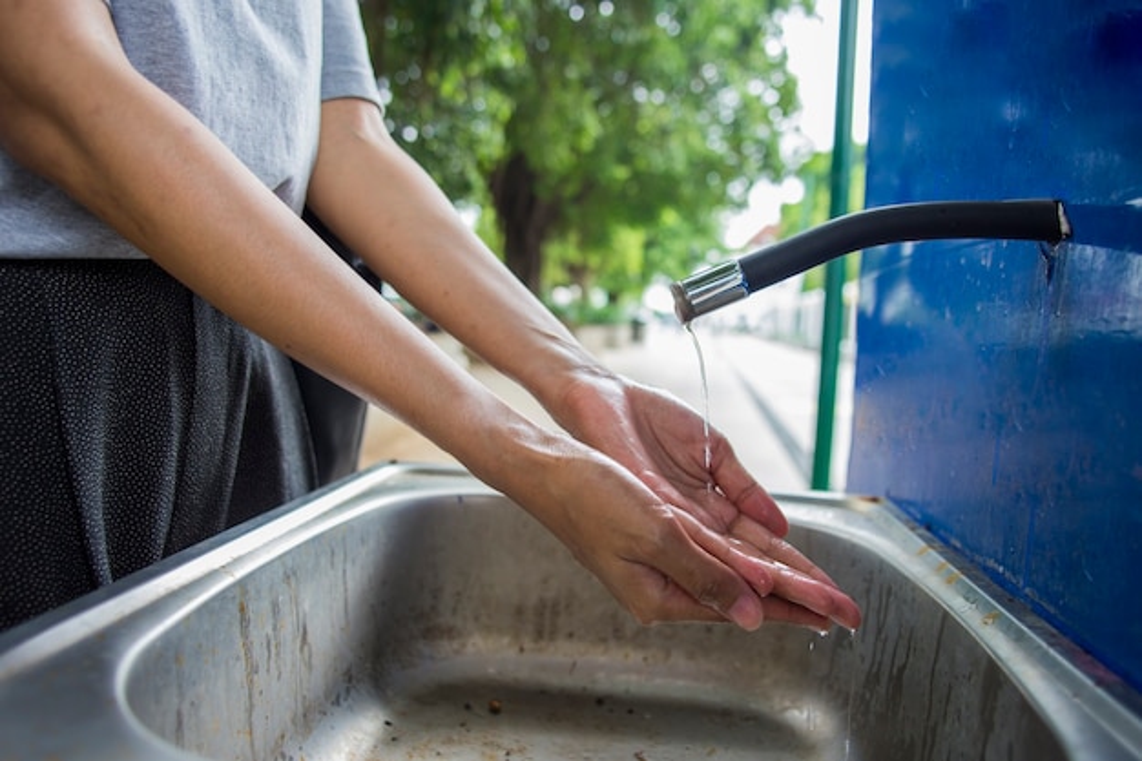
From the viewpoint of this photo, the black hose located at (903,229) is 58.8 centimeters away.
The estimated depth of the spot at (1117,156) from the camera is 54.8 centimeters.
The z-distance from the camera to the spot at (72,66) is 56.1 centimeters.
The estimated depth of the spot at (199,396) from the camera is 69.6 centimeters.
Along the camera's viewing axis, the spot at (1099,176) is 56.0 centimeters out.
